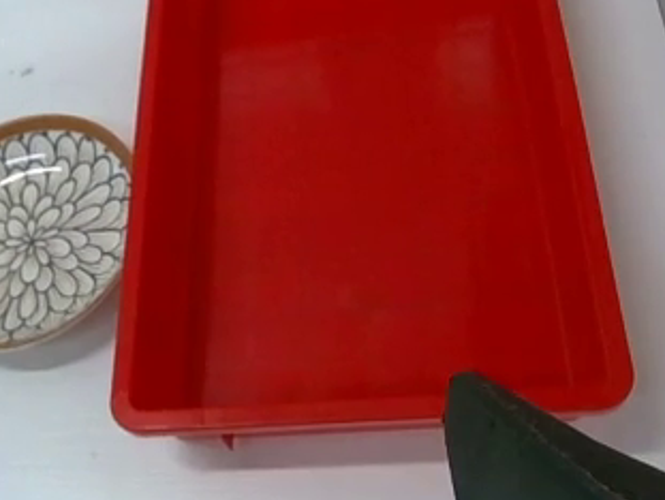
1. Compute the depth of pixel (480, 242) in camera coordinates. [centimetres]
58.4 cm or so.
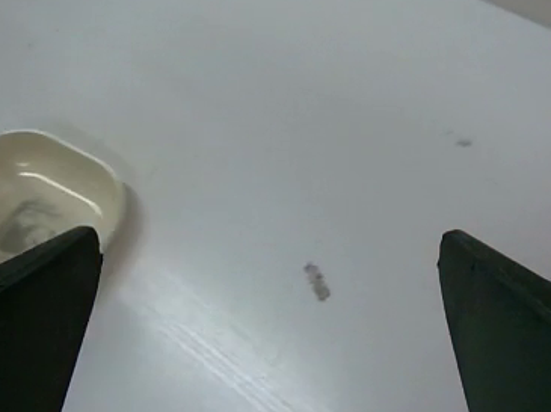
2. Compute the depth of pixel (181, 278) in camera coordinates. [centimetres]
47.3 cm or so.
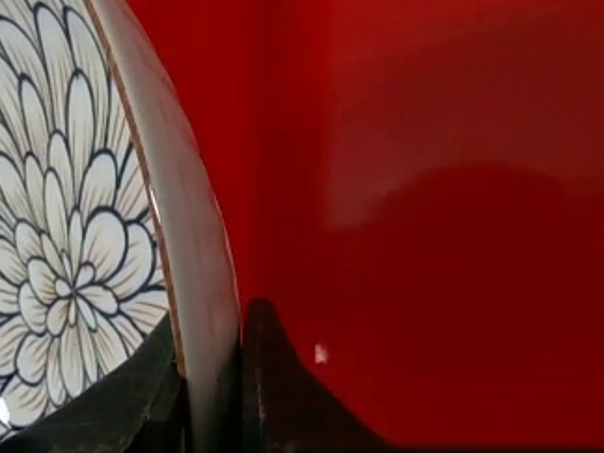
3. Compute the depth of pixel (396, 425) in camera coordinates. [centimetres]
28.6 cm or so.
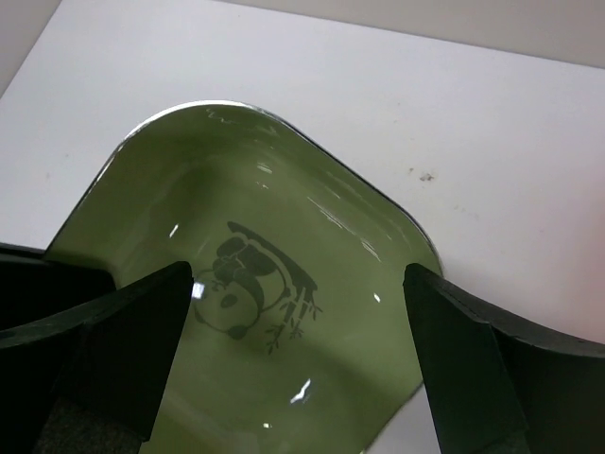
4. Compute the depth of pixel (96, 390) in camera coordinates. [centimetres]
8.5 cm or so.
